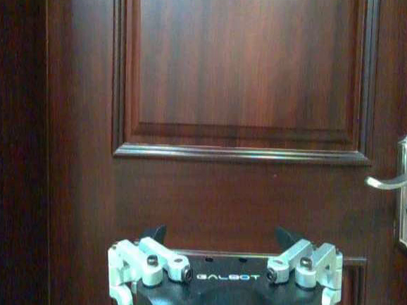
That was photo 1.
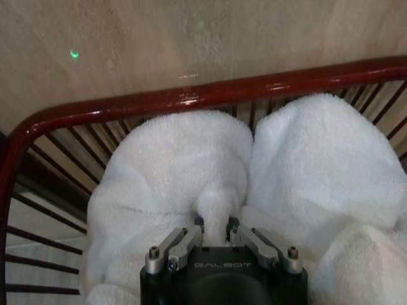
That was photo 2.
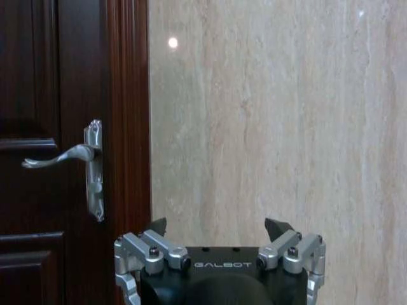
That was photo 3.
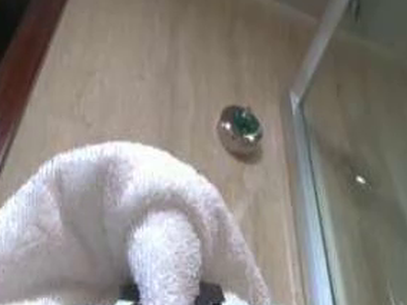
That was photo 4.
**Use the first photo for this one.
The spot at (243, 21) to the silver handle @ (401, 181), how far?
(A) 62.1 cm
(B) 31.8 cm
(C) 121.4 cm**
B

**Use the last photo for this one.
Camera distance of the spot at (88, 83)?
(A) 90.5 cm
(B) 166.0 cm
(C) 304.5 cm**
A

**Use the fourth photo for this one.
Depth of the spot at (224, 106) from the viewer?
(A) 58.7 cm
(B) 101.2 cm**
B

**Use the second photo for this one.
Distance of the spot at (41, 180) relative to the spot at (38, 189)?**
1.3 cm

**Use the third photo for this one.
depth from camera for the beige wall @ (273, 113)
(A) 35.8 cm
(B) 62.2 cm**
A

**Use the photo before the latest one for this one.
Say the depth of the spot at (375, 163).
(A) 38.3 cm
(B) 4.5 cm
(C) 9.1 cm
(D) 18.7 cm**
A

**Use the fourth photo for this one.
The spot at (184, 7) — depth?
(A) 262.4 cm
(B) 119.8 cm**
B

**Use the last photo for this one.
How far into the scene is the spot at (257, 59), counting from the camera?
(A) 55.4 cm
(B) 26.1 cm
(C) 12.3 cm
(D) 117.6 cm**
D

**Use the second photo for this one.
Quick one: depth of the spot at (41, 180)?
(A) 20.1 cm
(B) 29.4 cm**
B

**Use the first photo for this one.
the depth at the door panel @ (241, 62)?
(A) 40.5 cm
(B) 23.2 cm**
A

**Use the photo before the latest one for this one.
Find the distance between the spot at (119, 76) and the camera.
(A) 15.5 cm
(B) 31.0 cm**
B

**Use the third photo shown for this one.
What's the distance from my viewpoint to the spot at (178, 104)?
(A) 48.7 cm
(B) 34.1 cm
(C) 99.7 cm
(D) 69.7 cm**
B

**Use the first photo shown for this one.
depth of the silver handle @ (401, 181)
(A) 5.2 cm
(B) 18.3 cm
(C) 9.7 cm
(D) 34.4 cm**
D

